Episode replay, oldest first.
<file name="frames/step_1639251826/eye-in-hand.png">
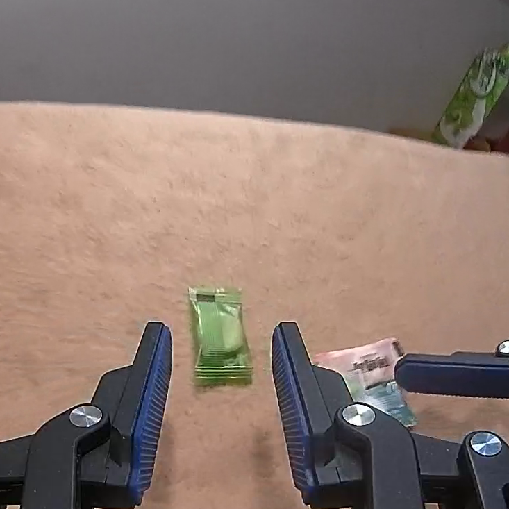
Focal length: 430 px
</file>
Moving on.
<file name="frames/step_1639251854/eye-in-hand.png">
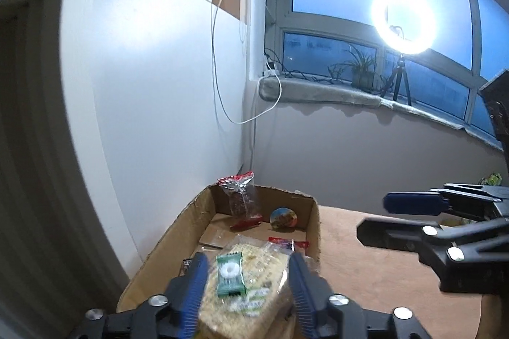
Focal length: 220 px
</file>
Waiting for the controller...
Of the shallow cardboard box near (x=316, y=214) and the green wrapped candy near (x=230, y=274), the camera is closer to the green wrapped candy.
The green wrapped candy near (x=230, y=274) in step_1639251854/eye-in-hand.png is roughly 2.3 cm across.
